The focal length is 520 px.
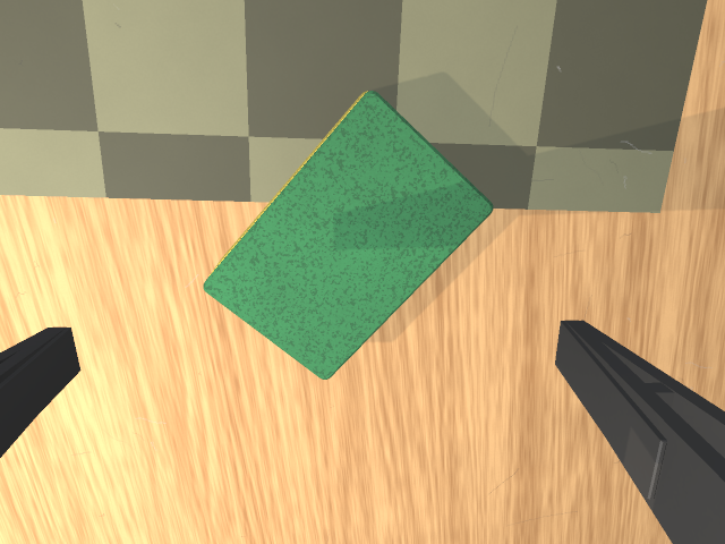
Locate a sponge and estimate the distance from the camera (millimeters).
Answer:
(348, 237), 183 millimeters

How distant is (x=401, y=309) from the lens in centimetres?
22.9

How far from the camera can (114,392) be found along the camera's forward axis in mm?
235

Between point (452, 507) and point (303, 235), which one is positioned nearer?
point (303, 235)

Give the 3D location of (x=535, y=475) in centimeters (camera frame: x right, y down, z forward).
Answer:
(8.6, 10.2, 26.1)

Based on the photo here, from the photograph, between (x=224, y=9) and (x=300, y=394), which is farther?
(x=300, y=394)

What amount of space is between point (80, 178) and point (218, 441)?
13.1cm

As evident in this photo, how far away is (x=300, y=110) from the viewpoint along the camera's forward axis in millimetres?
200

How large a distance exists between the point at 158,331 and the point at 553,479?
0.204 meters

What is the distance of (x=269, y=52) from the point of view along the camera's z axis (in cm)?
19.3

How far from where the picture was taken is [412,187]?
0.584ft

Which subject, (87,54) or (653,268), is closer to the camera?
(87,54)

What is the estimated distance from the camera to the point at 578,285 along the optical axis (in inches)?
9.00

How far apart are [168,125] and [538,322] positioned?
175 millimetres

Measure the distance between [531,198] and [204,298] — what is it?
14.4cm

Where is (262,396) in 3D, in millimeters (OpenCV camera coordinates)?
(-46, 57, 239)

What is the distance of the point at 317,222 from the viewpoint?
7.11 inches

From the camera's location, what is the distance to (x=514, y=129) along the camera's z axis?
206 mm
